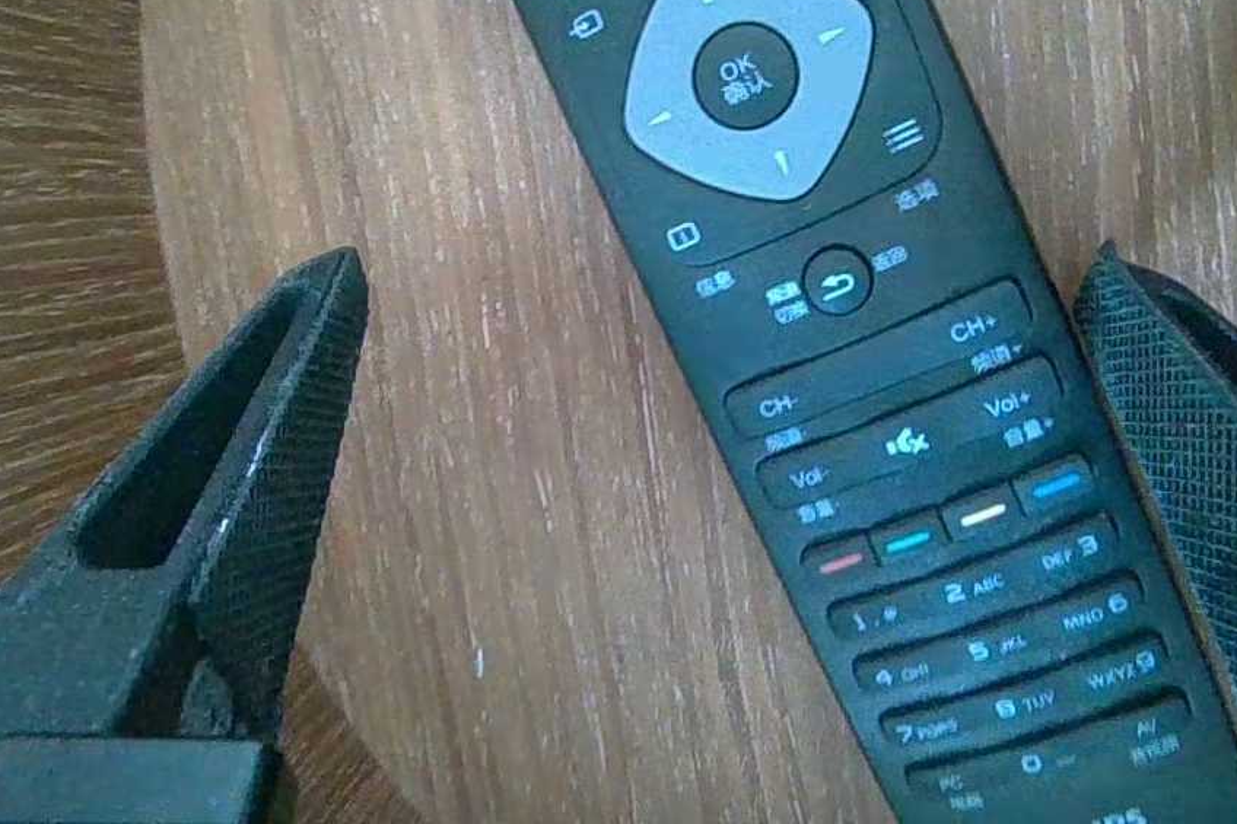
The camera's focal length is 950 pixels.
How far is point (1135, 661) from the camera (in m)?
0.125
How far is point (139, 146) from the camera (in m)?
0.162
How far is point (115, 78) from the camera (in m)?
0.156
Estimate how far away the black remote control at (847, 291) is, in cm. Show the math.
True span: about 4.9 cm
Edges: (681, 365), (1021, 215)
Apparent span = sqrt((1021 - 681)^2 + (365 - 215)^2) = 372 px
Distance = focal length * true span / apparent span = 950 * 4.9 / 372 = 12.5 cm
